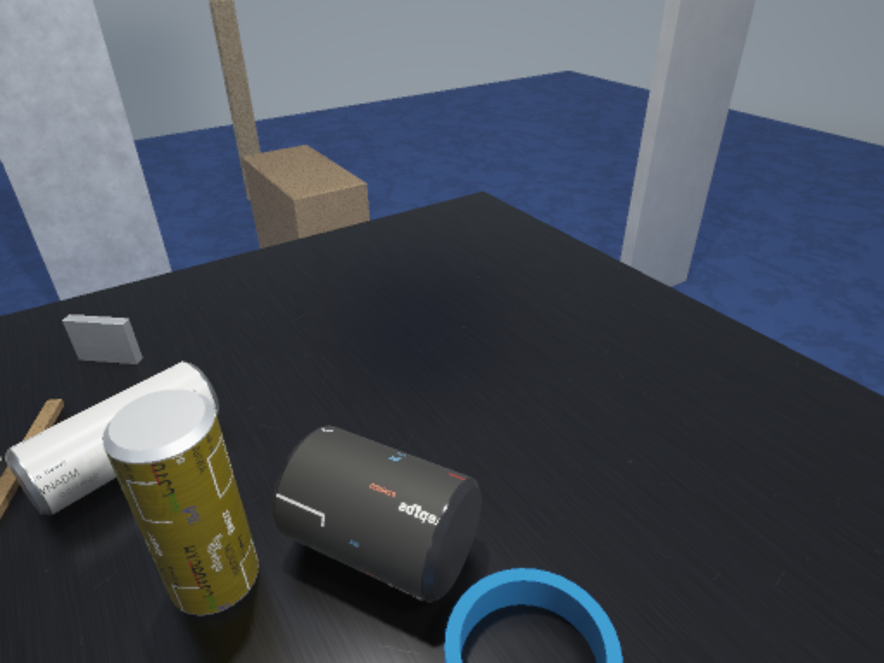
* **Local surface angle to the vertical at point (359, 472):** 79 deg
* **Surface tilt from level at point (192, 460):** 90 deg
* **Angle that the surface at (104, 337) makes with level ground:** 90 deg
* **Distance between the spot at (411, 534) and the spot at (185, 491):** 0.118 meters
